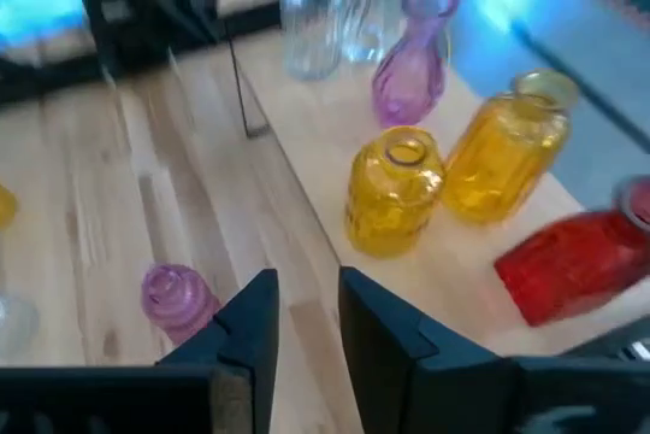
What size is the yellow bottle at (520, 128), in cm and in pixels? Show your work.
Actual span ≈ 11.3 cm
Edges: (460, 216), (558, 74)
Span in pixels = sqrt((558 - 460)^2 + (216 - 74)^2) = 173 px
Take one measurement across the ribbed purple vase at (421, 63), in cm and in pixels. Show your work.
Actual span ≈ 4.7 cm
Edges: (386, 57), (443, 67)
Span in pixels = sqrt((443 - 386)^2 + (67 - 57)^2) = 58 px
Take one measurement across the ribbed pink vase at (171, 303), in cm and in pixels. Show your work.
Actual span ≈ 5.7 cm
Edges: (153, 322), (199, 276)
Span in pixels = sqrt((199 - 153)^2 + (322 - 276)^2) = 65 px
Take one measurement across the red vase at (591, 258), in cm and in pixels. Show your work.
Actual span ≈ 5.1 cm
Edges: (569, 218), (612, 296)
Span in pixels = sqrt((612 - 569)^2 + (296 - 218)^2) = 89 px
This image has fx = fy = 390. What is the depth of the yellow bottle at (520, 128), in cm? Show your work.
Distance from the camera = focal length * actual span / span in pixels = 390 * 11.3 / 173 = 25.5 cm
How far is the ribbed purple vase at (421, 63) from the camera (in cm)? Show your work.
Distance from the camera = focal length * actual span / span in pixels = 390 * 4.7 / 58 = 31.6 cm
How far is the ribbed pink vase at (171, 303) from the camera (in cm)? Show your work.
Distance from the camera = focal length * actual span / span in pixels = 390 * 5.7 / 65 = 34.2 cm
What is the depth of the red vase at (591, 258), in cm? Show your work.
Distance from the camera = focal length * actual span / span in pixels = 390 * 5.1 / 89 = 22.3 cm
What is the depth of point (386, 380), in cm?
7.2
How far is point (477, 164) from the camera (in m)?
0.271
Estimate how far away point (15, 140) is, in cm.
60.1
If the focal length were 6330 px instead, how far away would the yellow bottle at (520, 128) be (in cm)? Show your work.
Distance from the camera = focal length * actual span / span in pixels = 6330 * 11.3 / 173 = 413.5 cm
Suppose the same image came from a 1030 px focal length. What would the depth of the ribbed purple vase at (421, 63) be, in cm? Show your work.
Distance from the camera = focal length * actual span / span in pixels = 1030 * 4.7 / 58 = 83.5 cm
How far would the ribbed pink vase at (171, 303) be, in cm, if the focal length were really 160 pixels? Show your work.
Distance from the camera = focal length * actual span / span in pixels = 160 * 5.7 / 65 = 14.0 cm
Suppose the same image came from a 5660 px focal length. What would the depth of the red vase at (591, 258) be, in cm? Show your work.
Distance from the camera = focal length * actual span / span in pixels = 5660 * 5.1 / 89 = 324.3 cm
